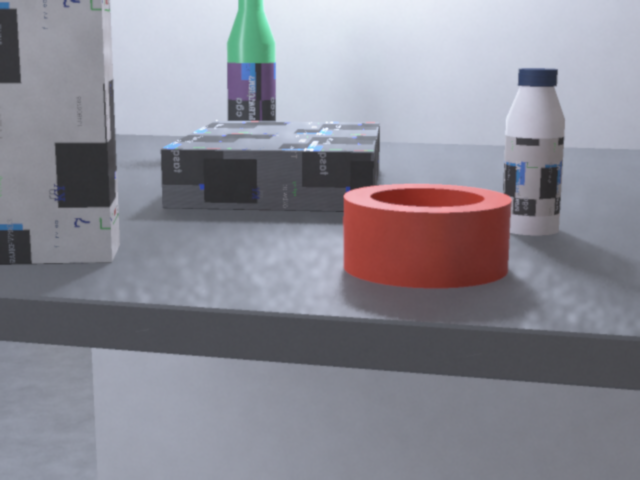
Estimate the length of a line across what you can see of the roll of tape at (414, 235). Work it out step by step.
Physical size: about 10.6 cm
Opposite edges: (344, 234), (509, 238)
Apparent size = sqrt((509 - 344)^2 + (238 - 234)^2) = 165 px
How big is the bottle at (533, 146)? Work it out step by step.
Physical size: about 12.8 cm
Opposite edges: (530, 234), (537, 68)
Apparent size = sqrt((537 - 530)^2 + (234 - 68)^2) = 166 px
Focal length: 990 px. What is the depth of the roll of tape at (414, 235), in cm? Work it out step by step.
Distance = focal length * physical size / apparent size = 990 * 10.6 / 165 = 63.6 cm
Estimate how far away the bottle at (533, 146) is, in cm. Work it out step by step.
Distance = focal length * physical size / apparent size = 990 * 12.8 / 166 = 76.3 cm
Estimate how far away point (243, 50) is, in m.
1.181
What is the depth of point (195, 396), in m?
1.530
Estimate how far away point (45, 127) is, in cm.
64.8
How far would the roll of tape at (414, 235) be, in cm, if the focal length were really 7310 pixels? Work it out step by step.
Distance = focal length * physical size / apparent size = 7310 * 10.6 / 165 = 469.6 cm
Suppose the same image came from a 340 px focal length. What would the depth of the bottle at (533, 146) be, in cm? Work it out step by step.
Distance = focal length * physical size / apparent size = 340 * 12.8 / 166 = 26.2 cm
